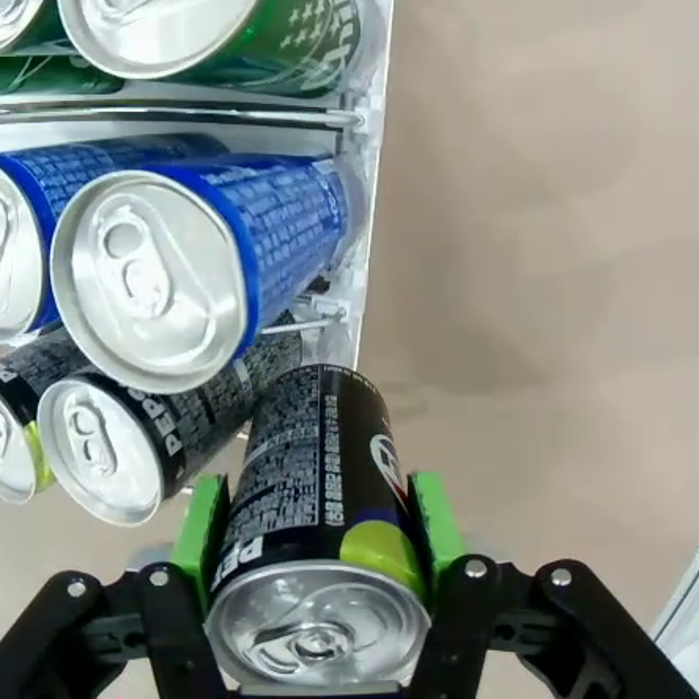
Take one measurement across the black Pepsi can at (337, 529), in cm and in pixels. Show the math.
Actual span: about 4.4 cm
Edges: (224, 529), (413, 529)
Apparent span = 413 - 224 = 189 px
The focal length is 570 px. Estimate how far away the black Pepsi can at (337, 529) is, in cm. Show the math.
Depth = focal length * actual span / apparent span = 570 * 4.4 / 189 = 13.3 cm
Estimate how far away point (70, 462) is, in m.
0.16
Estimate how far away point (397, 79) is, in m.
0.23
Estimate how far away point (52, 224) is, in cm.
13.1
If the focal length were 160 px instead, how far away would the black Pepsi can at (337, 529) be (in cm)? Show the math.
Depth = focal length * actual span / apparent span = 160 * 4.4 / 189 = 3.7 cm
